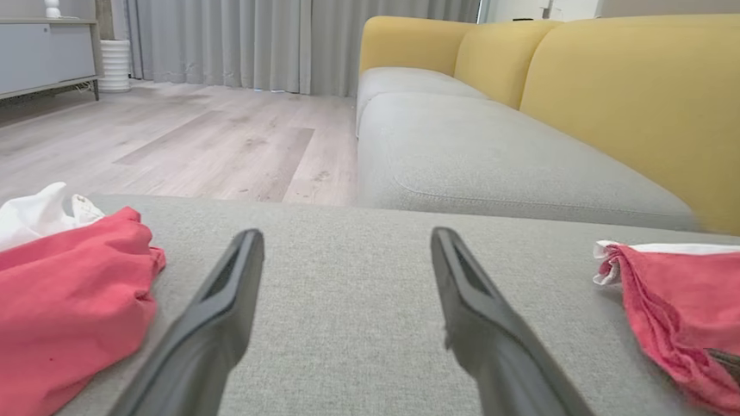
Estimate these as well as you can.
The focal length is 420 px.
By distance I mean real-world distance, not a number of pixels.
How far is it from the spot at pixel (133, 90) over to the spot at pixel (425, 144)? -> I'd say 3026 millimetres.
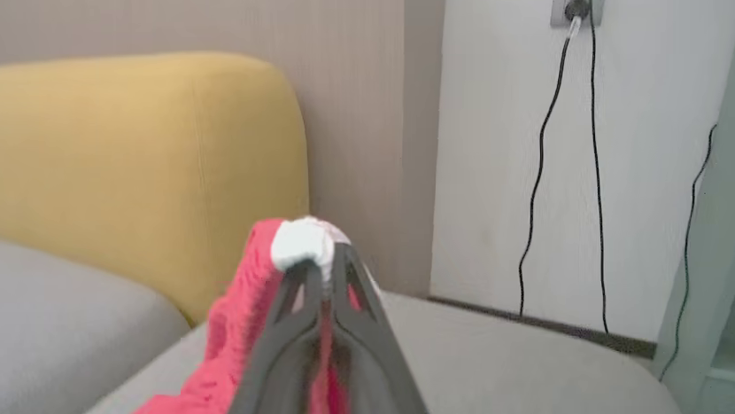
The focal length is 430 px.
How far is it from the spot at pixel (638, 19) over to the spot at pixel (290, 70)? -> I'd say 653 millimetres.
